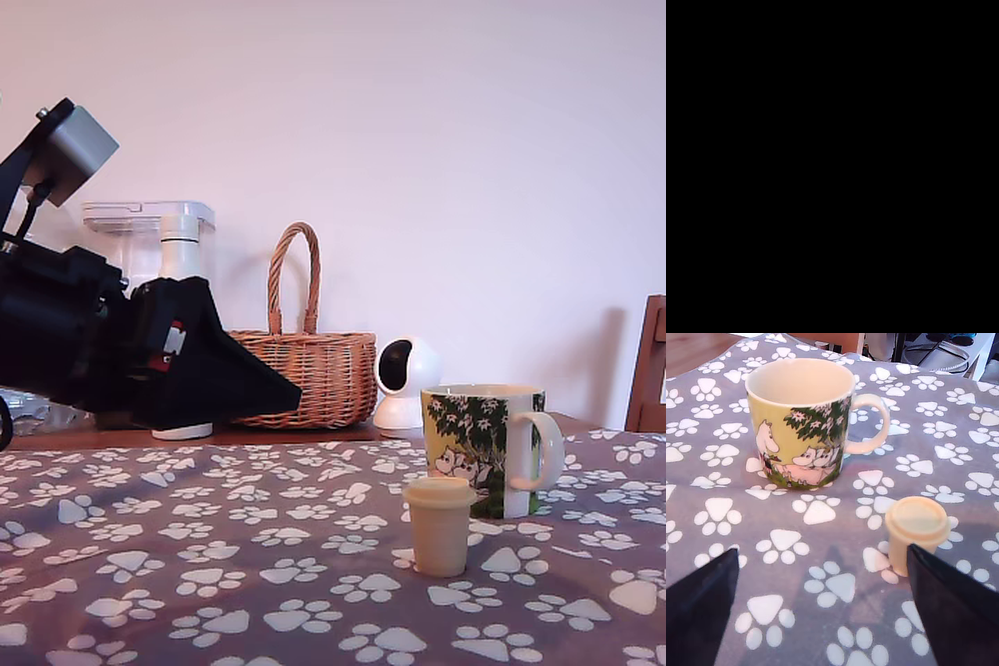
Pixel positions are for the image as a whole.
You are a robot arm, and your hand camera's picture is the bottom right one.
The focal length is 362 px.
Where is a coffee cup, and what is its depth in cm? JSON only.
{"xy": [802, 422], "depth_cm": 24.8}
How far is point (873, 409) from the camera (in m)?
0.390
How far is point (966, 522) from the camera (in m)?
0.257
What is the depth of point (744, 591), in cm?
21.8
